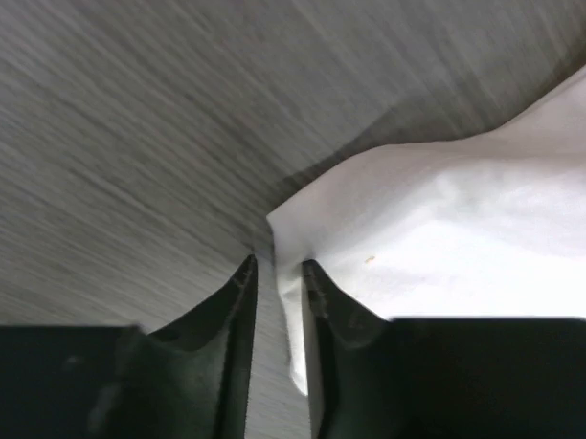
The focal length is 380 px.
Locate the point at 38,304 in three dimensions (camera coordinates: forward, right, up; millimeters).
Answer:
(144, -99, -33)

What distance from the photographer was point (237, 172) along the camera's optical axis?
0.431 ft

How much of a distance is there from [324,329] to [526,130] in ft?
0.367

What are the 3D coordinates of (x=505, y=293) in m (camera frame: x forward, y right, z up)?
(0.181, 0.103, -0.036)

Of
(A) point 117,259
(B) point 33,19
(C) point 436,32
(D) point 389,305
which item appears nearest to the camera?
(B) point 33,19

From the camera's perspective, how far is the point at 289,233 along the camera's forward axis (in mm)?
142

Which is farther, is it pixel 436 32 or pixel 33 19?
pixel 436 32

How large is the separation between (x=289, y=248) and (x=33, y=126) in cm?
9.3

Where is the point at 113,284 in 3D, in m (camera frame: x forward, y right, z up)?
(0.145, -0.070, -0.025)

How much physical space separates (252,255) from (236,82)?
0.065 meters

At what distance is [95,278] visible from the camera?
0.467ft

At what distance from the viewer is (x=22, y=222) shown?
0.126m

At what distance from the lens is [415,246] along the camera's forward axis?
15.3 cm

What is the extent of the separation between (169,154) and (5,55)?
0.163 feet

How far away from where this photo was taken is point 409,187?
5.27 inches

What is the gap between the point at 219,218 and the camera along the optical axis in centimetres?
13.9

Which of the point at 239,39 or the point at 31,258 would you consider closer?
the point at 239,39

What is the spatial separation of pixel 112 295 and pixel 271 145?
87 millimetres

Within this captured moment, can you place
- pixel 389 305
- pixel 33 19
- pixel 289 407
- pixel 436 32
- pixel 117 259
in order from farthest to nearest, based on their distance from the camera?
1. pixel 289 407
2. pixel 389 305
3. pixel 117 259
4. pixel 436 32
5. pixel 33 19

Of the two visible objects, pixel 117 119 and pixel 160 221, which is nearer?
pixel 117 119

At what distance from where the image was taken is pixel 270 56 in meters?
0.114

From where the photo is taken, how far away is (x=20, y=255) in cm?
13.2

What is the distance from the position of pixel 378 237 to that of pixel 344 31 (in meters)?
0.074
